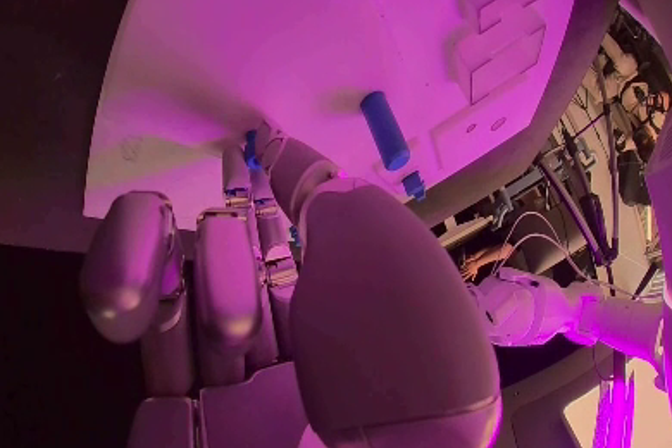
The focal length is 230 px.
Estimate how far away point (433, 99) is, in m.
0.167
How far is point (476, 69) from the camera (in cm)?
12.3
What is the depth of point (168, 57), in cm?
8.4
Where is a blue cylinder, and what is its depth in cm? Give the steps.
Position in the image: (393, 150)
Opposite edges: (370, 93), (401, 168)
Span in the image = sqrt((401 - 370)**2 + (168 - 93)**2) = 81 px
Real span ~ 4.3 cm
Distance from the camera = focal length * real span / span in the image = 230 * 4.3 / 81 = 12.2 cm
